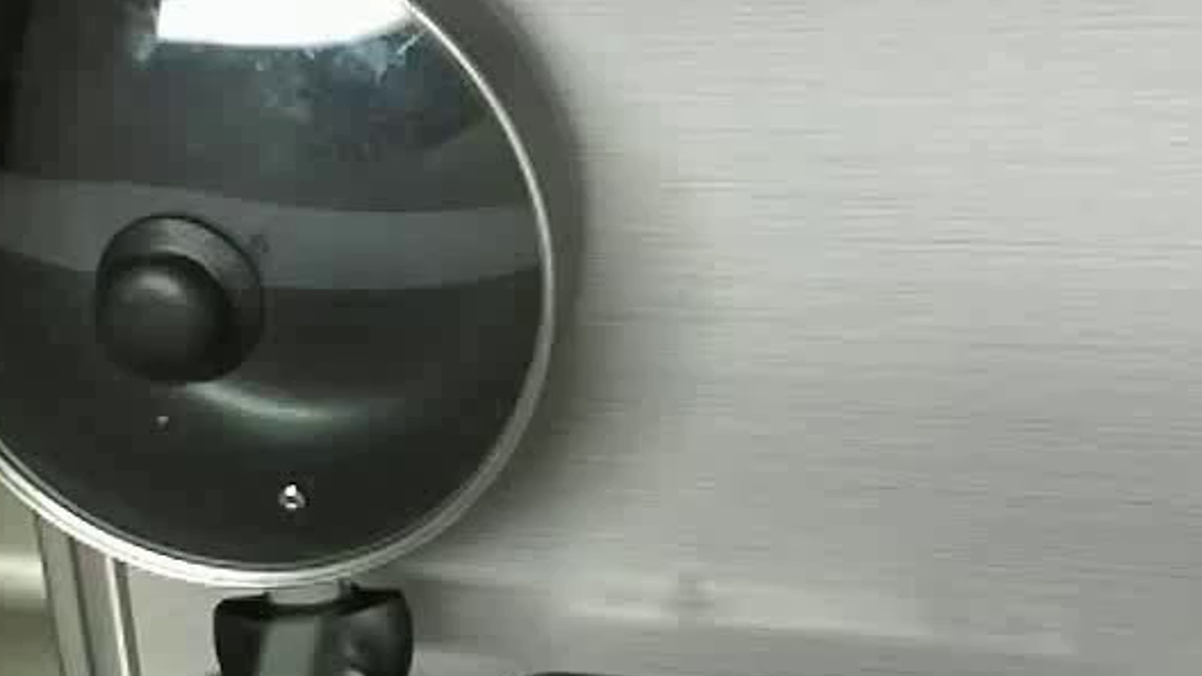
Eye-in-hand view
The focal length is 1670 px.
Do you know how wide the black knob at pixel x=178, y=299 is?
2.1 inches
Estimate how far the black knob at pixel x=178, y=299 lies from the lid at pixel x=210, y=212 in the physical scene.
1.9 inches
How far off is the lid at pixel x=210, y=212 from whoever took this picture?
22.4 inches
